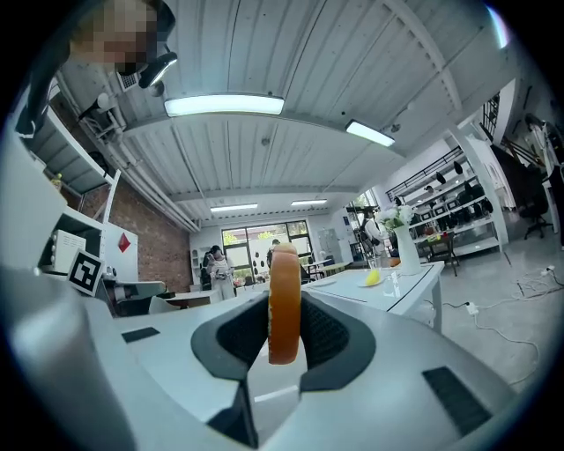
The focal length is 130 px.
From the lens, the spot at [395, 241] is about 3.07m away.
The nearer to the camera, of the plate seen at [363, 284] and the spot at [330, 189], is the plate seen at [363, 284].
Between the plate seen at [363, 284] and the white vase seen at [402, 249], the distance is 0.26m.
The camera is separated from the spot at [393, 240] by 3.14m.
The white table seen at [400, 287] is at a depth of 0.40m.
